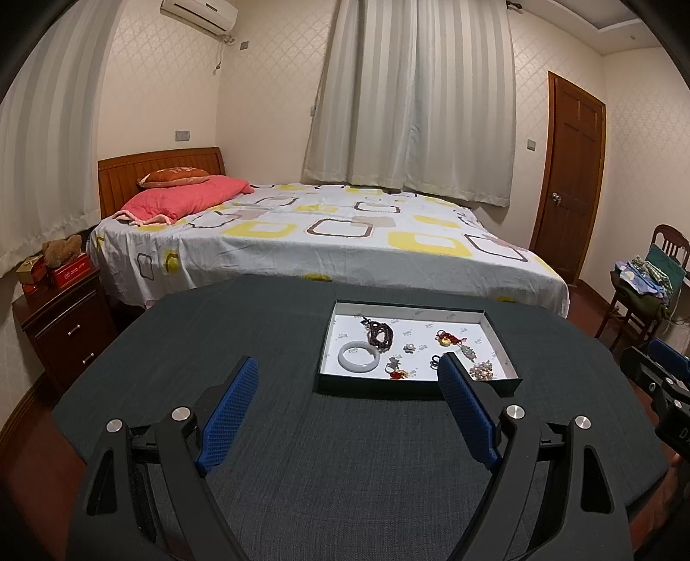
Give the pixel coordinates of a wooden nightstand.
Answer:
(65, 319)

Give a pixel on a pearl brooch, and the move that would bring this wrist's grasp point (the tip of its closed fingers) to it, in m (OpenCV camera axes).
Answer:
(483, 370), offset (0.228, 0.103, 0.258)

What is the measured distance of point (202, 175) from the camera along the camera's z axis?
4.377 feet

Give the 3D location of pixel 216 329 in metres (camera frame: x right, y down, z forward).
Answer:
(-0.263, 0.081, 0.477)

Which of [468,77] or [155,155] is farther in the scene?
[468,77]

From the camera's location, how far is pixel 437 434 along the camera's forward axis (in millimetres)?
302

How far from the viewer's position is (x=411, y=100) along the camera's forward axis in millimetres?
1557

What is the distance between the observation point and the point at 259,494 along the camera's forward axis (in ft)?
0.708

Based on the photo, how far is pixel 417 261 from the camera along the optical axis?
2.324 ft

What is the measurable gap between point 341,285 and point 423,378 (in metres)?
0.369

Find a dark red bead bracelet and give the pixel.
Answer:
(381, 334)

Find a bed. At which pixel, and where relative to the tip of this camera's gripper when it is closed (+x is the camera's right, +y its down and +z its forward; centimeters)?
[324,241], offset (-7.1, -17.3, 63.9)

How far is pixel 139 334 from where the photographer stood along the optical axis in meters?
0.424

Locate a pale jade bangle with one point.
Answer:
(359, 356)

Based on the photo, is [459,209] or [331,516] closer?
[331,516]

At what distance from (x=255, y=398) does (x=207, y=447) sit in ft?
1.034

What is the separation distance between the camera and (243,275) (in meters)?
0.721

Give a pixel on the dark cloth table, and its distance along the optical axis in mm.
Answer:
[302, 431], 302 mm

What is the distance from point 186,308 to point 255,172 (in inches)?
73.55

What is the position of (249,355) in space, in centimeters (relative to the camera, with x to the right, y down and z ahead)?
(-16.9, 11.5, 42.4)

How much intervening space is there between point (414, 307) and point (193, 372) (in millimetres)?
439

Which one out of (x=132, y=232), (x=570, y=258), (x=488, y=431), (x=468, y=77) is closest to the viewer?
(x=488, y=431)

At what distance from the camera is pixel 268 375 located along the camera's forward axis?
0.387 meters
